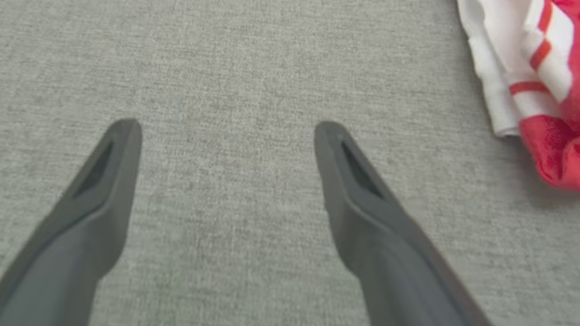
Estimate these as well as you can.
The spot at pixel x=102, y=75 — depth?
~16.7 cm
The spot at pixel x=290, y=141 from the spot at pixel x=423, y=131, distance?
~4.9 cm
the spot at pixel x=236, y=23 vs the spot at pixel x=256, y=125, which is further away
the spot at pixel x=236, y=23
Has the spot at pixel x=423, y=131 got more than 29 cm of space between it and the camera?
no
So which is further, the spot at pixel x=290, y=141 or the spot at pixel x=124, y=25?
the spot at pixel x=124, y=25
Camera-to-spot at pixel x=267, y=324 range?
~12.6 cm
